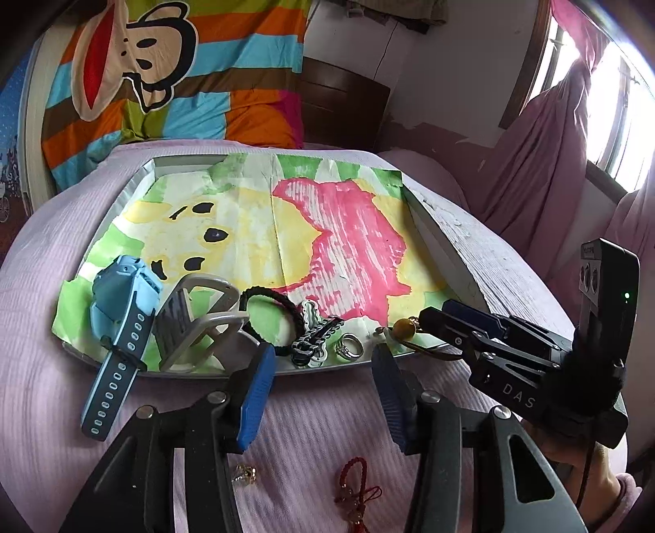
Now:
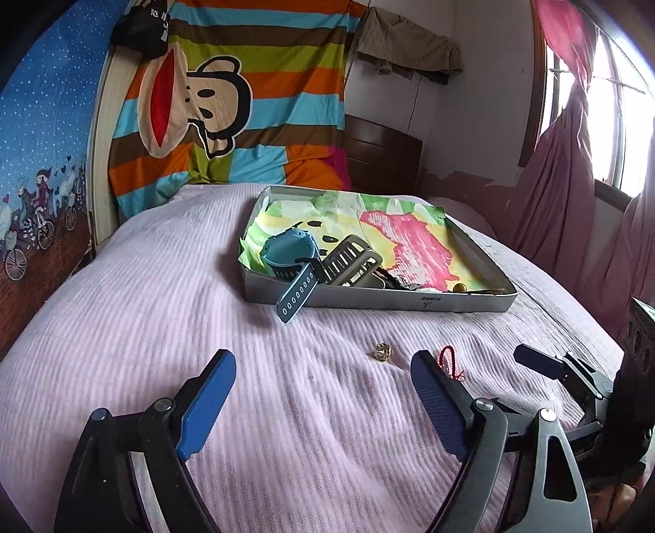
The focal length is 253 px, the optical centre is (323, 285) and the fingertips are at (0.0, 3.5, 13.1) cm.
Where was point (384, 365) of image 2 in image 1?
[246, 494]
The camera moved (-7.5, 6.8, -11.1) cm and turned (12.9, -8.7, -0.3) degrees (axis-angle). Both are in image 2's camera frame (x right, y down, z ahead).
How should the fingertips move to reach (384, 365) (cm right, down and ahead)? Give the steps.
Same point in image 1: (246, 494)
Lens distortion: too large to triangulate
Estimated depth ≈ 18.1 cm
Right of the camera ≈ 4.6 cm
Down from the camera ≈ 6.0 cm
From the fingertips = (right, down, depth) - fingertips = (4.6, 6.0, 18.1) - (0.0, 3.5, 13.1) = (4.6, 2.5, 5.0) cm
Between the fingers? no
